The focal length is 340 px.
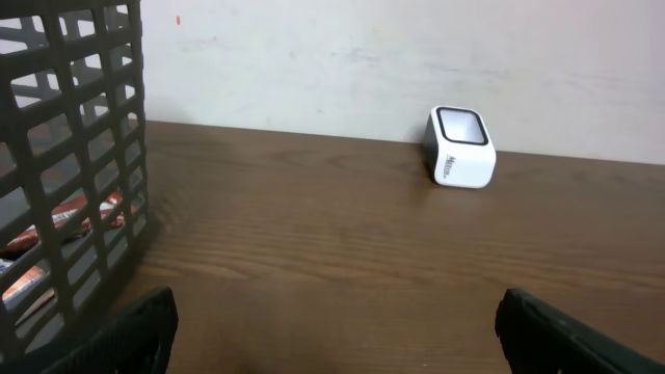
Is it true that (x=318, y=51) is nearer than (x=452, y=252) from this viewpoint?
No

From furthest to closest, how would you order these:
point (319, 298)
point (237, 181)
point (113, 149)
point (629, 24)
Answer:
point (629, 24)
point (237, 181)
point (319, 298)
point (113, 149)

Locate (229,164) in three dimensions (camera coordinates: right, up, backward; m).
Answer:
(-0.155, 0.033, -0.489)

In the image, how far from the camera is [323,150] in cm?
56.5

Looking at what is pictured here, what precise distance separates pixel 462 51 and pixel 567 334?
0.577 m

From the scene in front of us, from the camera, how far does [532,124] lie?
630mm

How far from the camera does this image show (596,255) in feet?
1.337

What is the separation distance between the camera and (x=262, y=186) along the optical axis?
45.1cm

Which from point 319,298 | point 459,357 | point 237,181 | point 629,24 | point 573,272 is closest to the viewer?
point 459,357

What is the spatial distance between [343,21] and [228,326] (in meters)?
0.463

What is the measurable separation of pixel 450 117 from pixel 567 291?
0.958ft

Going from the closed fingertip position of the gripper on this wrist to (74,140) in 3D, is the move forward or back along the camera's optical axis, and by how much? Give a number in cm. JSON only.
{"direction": "forward", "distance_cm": 8.4}

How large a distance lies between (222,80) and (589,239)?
0.589 meters

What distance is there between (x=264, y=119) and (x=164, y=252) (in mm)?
332

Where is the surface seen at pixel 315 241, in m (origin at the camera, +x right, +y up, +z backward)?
(-0.022, -0.059, -0.371)

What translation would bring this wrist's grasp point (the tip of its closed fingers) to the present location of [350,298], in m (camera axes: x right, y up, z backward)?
(0.015, -0.068, -0.213)

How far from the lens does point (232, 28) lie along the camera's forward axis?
1.722 ft

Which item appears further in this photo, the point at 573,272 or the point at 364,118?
the point at 364,118

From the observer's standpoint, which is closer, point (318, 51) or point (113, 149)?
point (113, 149)

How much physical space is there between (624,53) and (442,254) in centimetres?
51.9

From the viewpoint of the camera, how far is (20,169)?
146 millimetres

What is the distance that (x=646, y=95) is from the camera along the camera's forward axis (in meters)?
0.610

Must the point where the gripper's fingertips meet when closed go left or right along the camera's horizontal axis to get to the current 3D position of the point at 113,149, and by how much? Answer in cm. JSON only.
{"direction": "left", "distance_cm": 14.7}

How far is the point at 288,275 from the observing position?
1.061 feet

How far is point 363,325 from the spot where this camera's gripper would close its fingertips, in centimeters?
20.9

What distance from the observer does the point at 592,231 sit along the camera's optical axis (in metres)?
0.451

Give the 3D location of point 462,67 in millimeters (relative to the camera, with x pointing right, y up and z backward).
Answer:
(216, 205, -571)
